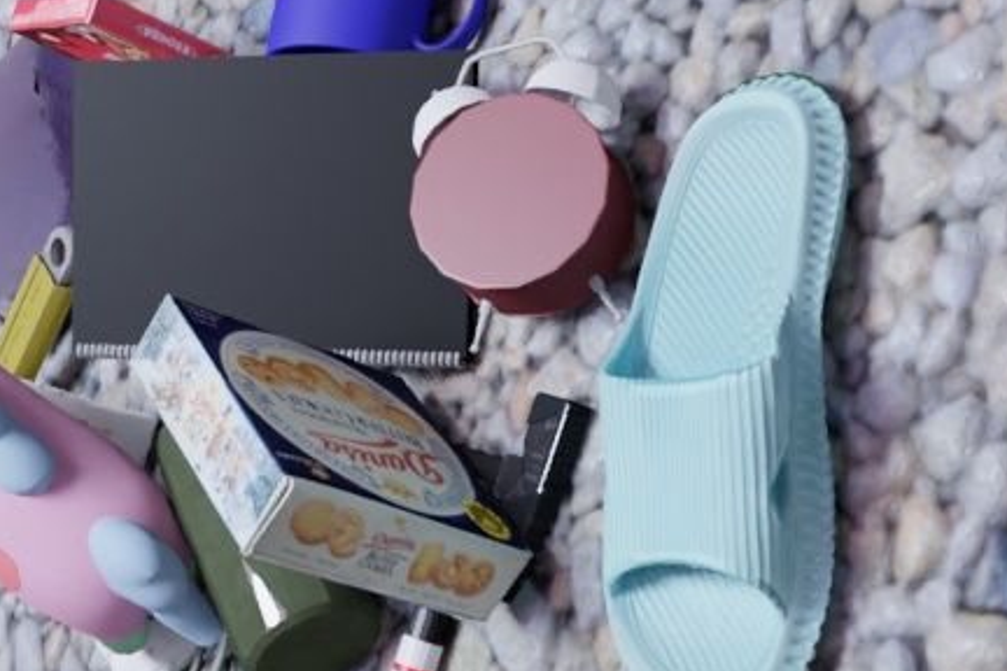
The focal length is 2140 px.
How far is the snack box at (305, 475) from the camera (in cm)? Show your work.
Edge pixels: (158, 417), (531, 551)
Real span ≈ 17.5 cm
Apparent span = √((531 − 158)² + (551 − 417)²) = 396 px
Depth = focal length × real span / apparent span = 2140 × 17.5 / 396 = 94.6 cm
